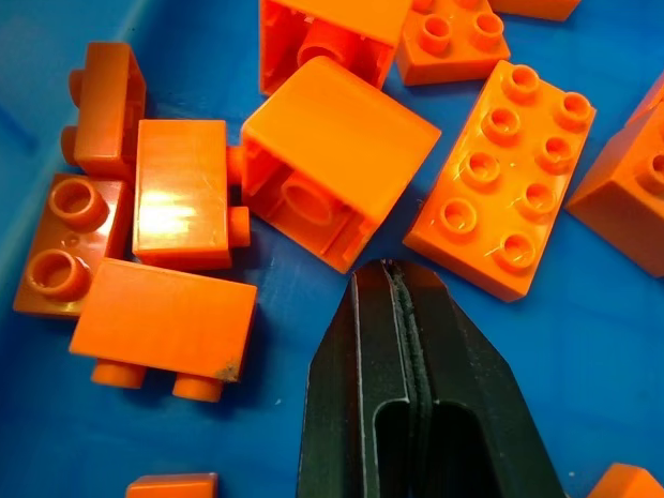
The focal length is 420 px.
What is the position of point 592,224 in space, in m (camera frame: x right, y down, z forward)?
(0.072, -0.007, 0.117)

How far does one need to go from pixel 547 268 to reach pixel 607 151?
0.041m

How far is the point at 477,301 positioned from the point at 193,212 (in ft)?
0.236

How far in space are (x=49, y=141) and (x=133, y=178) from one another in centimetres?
2.8

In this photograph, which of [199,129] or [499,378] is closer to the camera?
[499,378]

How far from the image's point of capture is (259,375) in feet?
0.306

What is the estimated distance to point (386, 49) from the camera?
96mm

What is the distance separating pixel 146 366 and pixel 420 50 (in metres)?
0.109

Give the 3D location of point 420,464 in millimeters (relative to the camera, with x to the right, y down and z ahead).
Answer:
(13, 31, 61)

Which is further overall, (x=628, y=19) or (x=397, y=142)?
(x=628, y=19)

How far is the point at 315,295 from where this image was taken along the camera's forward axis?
10.1 cm

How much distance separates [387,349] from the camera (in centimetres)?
6.6

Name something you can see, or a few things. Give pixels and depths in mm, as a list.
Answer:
- orange block (335,167): 82 mm

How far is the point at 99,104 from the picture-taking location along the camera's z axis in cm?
9.2

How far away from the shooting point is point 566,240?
117 mm

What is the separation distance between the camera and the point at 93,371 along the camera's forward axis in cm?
8.8

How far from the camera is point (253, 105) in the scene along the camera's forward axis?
116mm

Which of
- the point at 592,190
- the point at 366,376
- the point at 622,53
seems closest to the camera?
the point at 366,376
